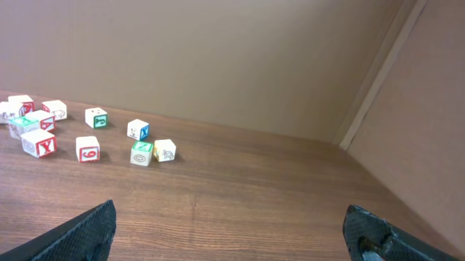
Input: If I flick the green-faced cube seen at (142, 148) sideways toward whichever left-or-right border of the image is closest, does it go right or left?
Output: left
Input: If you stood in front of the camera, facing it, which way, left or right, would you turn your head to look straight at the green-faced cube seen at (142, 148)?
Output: right
